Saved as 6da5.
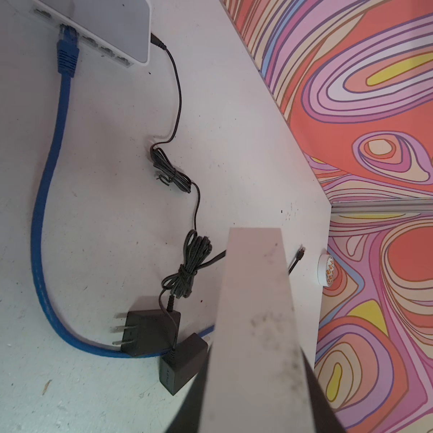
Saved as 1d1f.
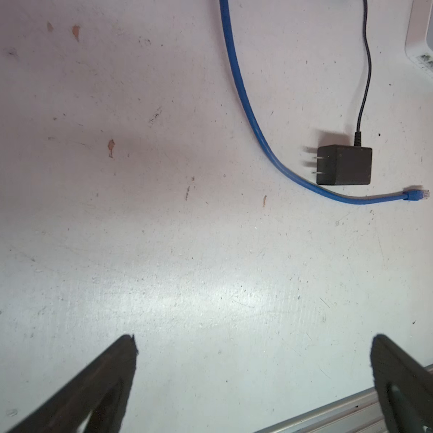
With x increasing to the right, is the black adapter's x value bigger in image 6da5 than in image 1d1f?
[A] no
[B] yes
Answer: A
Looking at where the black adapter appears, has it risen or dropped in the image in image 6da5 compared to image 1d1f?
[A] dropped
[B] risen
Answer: A
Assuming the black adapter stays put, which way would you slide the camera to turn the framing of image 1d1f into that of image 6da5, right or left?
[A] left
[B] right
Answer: B
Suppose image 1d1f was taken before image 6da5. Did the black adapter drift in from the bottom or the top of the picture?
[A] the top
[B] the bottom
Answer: A
